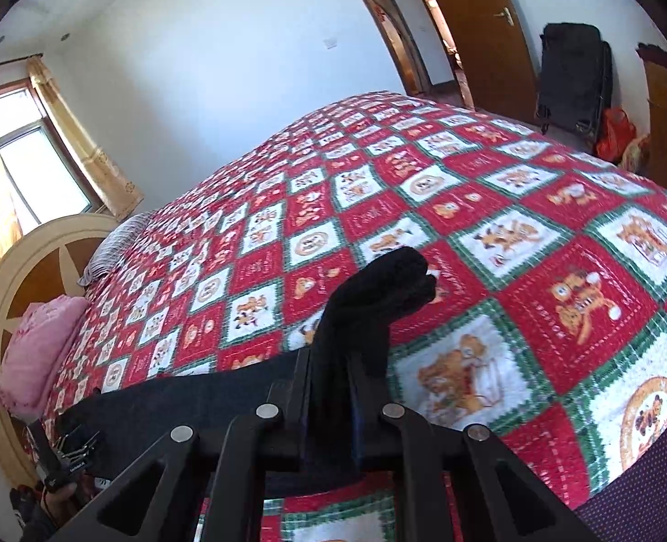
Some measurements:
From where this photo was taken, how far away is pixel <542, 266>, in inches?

Estimated at 6.6in.

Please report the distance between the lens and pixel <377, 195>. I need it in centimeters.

Close to 43.3cm.

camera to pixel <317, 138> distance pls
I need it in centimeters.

It's roughly 88.6cm from the lens.

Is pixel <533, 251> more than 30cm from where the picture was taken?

No.

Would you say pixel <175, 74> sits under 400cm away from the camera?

Yes.

